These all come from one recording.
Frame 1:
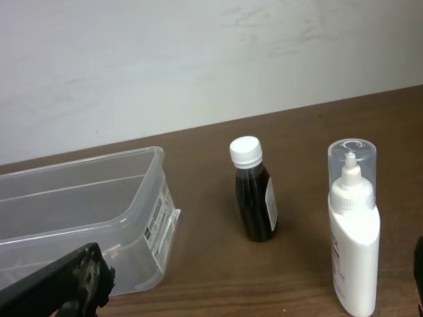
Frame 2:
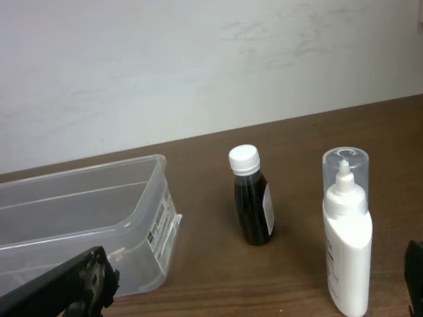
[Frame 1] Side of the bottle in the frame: right.
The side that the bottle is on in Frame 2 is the right.
